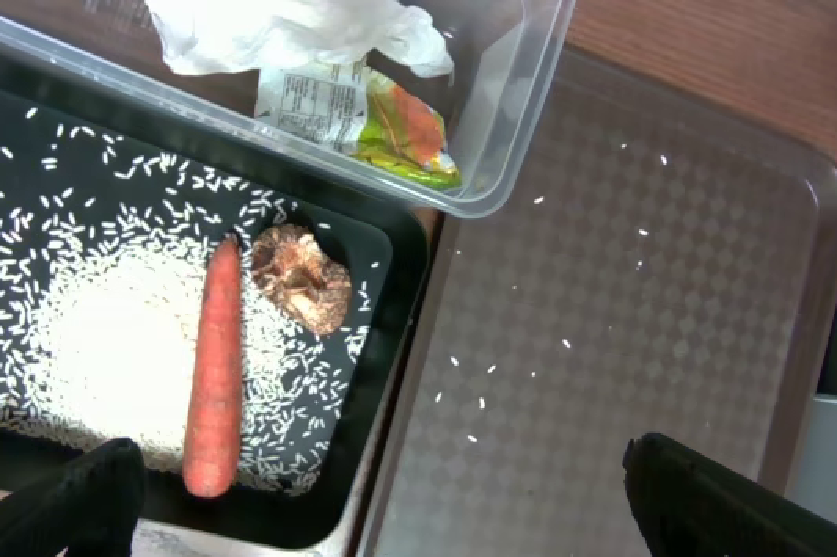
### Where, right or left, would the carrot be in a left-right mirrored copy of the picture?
right

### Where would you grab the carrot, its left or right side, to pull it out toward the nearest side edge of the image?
left

